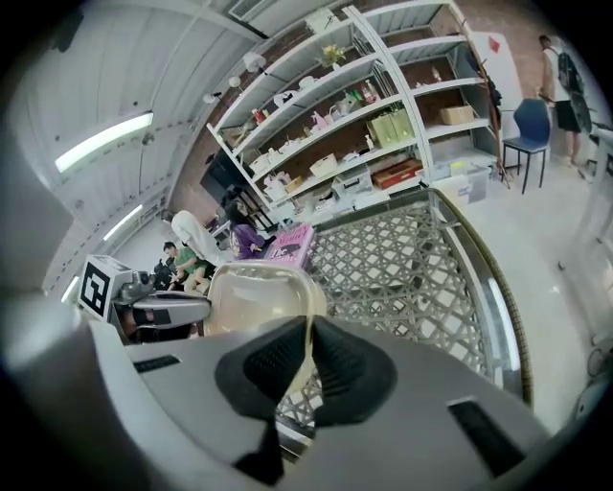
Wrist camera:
**Question:** Can you estimate how far point (x=237, y=160) is from point (x=383, y=301)?
a. 3.81 m
b. 2.09 m
**Answer:** b.

**Question:** Estimate the camera's range to point (x=251, y=150).
a. 6.07 m
b. 3.34 m
c. 1.83 m
**Answer:** c.

**Question:** Figure out whether point (x=419, y=147) or point (x=237, y=160) is nearer the camera.
a. point (x=419, y=147)
b. point (x=237, y=160)
**Answer:** a.

**Question:** distance from camera to point (x=307, y=113)?
a. 3.09 m
b. 1.50 m
c. 6.38 m
**Answer:** b.

**Question:** Give the depth of point (x=197, y=154) relative to the camera.
a. 3.99 m
b. 2.24 m
**Answer:** b.

